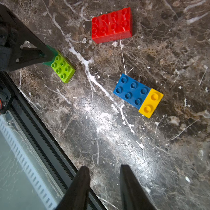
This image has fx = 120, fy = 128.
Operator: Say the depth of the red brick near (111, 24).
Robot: It's about 0.177m away.
